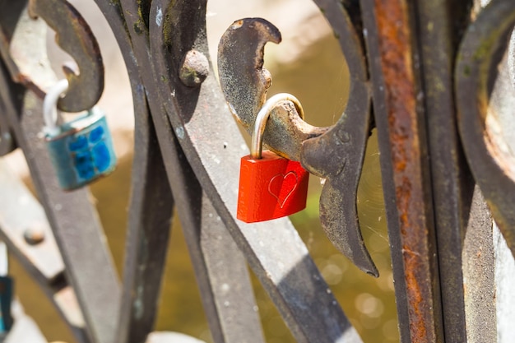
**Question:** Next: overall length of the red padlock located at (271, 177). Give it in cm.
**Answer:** Approximately 6.2 centimeters.

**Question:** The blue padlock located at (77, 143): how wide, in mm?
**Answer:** Approximately 45 millimeters.

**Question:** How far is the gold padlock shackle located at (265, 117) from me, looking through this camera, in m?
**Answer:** Approximately 0.493 meters.

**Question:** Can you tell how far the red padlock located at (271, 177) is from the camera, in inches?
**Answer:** Approximately 20.7 inches.

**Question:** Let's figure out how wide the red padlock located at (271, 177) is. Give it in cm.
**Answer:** Approximately 3.5 centimeters.

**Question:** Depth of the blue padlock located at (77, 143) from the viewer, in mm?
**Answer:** Approximately 732 millimeters.

